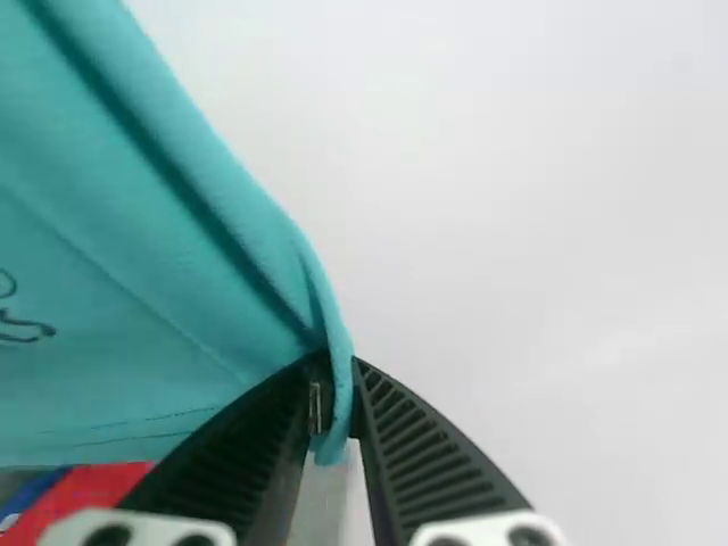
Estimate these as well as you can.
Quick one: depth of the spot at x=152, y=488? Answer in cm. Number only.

8.0

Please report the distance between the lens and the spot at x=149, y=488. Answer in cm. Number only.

8.0

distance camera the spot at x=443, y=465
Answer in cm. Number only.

9.1

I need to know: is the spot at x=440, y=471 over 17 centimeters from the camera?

no

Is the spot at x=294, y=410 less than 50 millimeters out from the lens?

no

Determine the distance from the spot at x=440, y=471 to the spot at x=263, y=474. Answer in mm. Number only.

31

